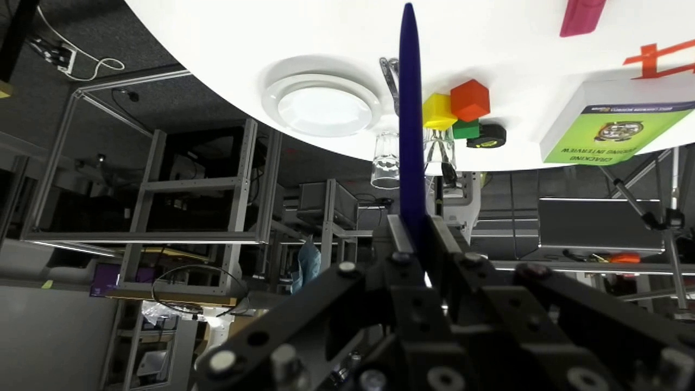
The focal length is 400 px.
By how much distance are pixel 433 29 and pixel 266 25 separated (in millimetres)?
247

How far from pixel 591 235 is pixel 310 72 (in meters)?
2.037

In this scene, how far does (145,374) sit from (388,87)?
13.052ft

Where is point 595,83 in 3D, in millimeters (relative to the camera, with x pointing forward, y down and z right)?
(674, -195, 424)

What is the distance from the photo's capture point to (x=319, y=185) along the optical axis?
362.0 cm

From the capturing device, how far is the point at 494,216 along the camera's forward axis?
412.4cm

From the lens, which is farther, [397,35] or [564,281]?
[397,35]

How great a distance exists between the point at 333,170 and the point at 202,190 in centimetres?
142.2

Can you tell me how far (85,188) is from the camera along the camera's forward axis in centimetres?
302.3

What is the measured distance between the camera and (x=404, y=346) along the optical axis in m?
0.084

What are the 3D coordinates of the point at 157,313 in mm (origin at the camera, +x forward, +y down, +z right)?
(2407, 712, -1163)

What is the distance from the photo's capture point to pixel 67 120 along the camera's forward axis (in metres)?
1.821

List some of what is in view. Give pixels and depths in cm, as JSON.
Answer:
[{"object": "stick", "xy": [411, 108], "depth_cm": 17.4}]

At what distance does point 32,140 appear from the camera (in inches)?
109.97

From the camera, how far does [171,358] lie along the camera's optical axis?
3.773 m

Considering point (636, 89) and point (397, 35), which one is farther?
point (636, 89)

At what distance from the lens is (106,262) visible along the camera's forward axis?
3.283 metres

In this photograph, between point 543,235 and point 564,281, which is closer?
point 564,281
